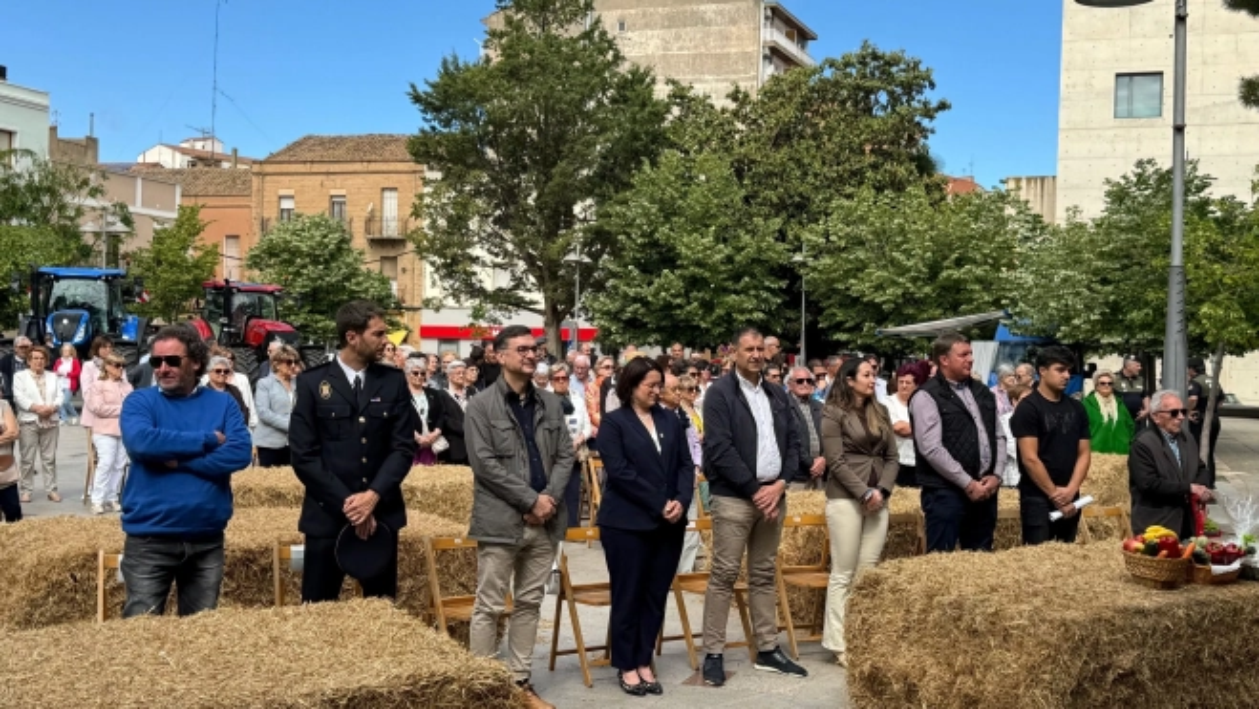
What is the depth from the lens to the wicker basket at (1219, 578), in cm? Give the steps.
Edges: (1190, 573), (1239, 577)
True size across the view ≈ 24.9 cm
Apparent size = √((1239 - 1190)² + (577 - 573)²) = 49 px
Focal length ≈ 1420 px
Depth = focal length × true size / apparent size = 1420 × 24.9 / 49 = 721.6 cm
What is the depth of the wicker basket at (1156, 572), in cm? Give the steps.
Edges: (1125, 567), (1189, 575)
True size across the view ≈ 32.4 cm
Apparent size = √((1189 - 1125)² + (575 - 567)²) = 64 px
Depth = focal length × true size / apparent size = 1420 × 32.4 / 64 = 718.9 cm
